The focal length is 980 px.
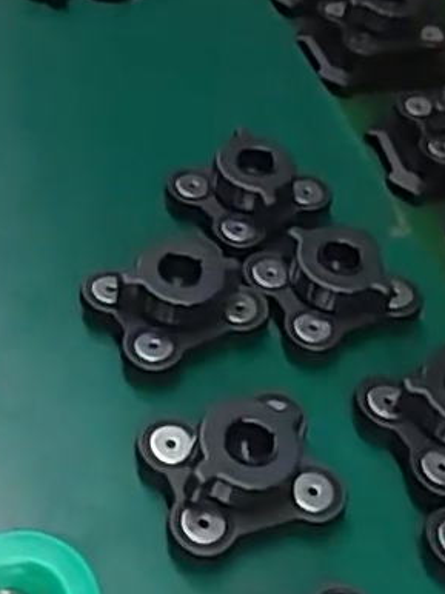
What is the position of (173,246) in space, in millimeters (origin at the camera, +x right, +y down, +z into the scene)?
(-18, -19, 359)

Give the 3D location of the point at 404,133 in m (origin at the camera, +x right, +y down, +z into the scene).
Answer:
(0.084, -0.076, 0.455)

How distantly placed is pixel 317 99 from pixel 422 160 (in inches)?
2.91

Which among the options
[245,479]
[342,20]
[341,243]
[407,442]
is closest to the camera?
[245,479]

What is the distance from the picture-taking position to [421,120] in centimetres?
45.3

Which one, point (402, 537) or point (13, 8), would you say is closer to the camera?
point (402, 537)

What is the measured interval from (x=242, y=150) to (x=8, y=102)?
0.221 m

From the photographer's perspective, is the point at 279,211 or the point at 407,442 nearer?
the point at 407,442

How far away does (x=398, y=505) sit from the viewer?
33.2 centimetres

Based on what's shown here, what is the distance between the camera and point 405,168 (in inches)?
17.79

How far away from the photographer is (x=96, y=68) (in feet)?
1.738

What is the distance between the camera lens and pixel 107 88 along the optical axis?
540 millimetres

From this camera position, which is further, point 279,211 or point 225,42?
point 225,42

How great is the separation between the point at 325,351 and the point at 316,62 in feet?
0.663

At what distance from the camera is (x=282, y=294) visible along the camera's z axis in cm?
37.8

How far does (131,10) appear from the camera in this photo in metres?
0.522

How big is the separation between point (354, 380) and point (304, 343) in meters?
0.023

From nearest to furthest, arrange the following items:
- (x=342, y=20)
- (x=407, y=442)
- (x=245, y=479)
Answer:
(x=245, y=479) < (x=407, y=442) < (x=342, y=20)

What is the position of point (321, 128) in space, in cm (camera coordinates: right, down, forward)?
(4.8, -8.3, 48.1)

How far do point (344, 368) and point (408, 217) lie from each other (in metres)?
0.105

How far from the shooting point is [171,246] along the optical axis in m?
0.358

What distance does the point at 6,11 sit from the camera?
0.514m

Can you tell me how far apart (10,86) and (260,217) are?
9.22 inches
